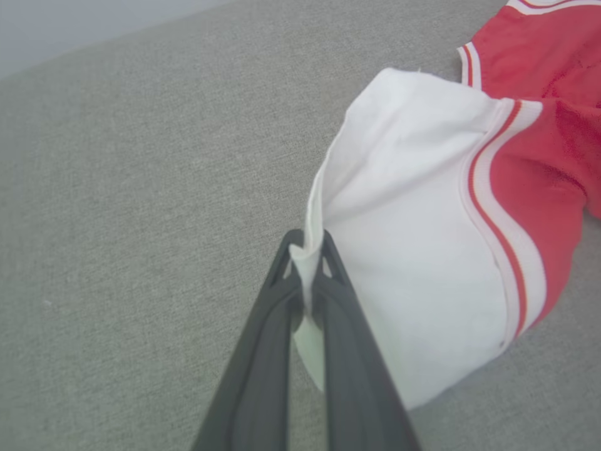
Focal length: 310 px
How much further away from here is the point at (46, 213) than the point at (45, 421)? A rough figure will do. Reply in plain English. Taking the point at (45, 421) as the reference, the point at (46, 213) is farther away by 0.05 meters.
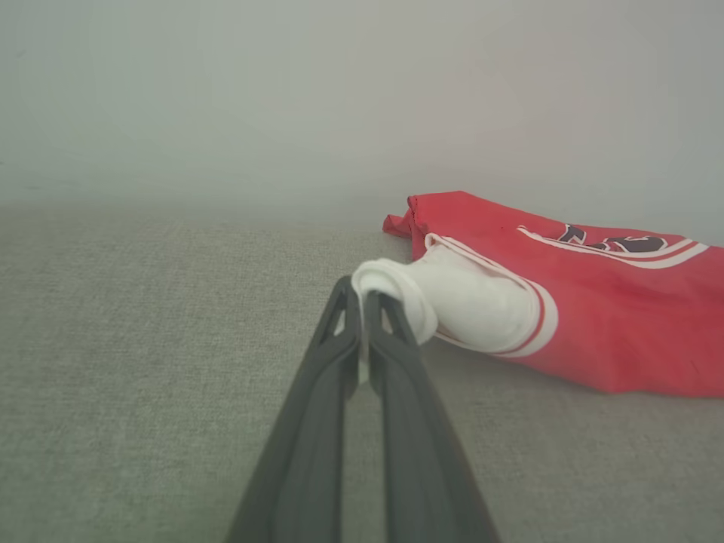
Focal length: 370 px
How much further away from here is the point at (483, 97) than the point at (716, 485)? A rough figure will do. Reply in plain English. Taking the point at (716, 485) as the reference, the point at (483, 97) is farther away by 0.17 meters.
